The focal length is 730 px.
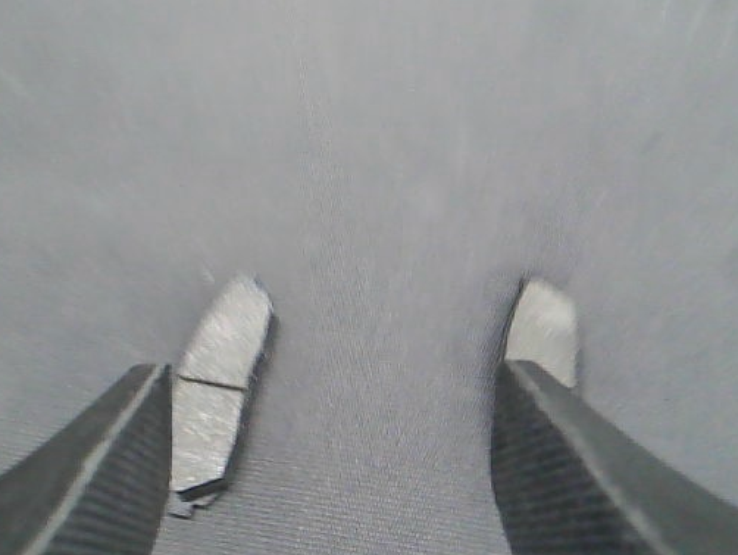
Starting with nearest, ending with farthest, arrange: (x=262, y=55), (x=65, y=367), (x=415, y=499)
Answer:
(x=415, y=499)
(x=65, y=367)
(x=262, y=55)

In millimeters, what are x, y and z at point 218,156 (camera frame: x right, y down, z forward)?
(-86, -69, 406)

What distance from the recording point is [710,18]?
452mm

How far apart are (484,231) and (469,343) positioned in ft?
0.21

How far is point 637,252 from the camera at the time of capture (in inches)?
14.98

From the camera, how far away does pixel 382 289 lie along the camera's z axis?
0.37 m

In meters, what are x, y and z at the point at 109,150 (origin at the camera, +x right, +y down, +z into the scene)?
(-0.149, -0.073, 0.407)

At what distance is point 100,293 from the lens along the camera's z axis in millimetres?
368

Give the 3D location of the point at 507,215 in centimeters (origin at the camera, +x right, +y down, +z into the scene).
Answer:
(7.4, -3.3, 39.0)

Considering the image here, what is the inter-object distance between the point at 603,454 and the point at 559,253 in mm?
300

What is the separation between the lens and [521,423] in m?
0.11

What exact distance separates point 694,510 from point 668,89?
15.72 inches

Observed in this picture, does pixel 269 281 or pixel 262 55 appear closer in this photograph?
pixel 269 281

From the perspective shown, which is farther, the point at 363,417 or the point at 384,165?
the point at 384,165

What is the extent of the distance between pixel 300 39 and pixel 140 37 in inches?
4.00

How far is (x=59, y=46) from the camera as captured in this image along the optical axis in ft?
1.45

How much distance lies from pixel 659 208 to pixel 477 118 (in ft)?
0.36

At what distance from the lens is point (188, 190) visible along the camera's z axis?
1.299ft

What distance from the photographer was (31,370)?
0.35 meters

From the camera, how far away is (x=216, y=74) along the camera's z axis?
432 mm

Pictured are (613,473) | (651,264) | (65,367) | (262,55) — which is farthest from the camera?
(262,55)

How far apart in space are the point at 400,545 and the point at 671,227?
0.694 feet

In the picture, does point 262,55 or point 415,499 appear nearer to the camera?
point 415,499
